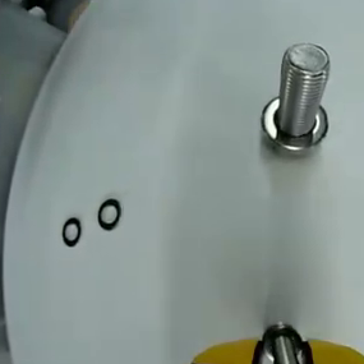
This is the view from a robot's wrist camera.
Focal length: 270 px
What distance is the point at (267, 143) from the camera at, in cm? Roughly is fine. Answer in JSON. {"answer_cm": 15}
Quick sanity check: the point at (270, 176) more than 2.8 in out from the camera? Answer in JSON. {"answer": true}
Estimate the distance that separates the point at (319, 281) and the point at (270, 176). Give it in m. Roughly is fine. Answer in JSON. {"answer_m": 0.06}
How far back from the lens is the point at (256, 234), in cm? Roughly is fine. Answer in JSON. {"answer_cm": 13}
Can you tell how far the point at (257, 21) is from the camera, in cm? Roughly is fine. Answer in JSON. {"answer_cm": 19}
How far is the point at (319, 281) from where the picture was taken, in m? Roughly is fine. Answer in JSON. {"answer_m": 0.12}
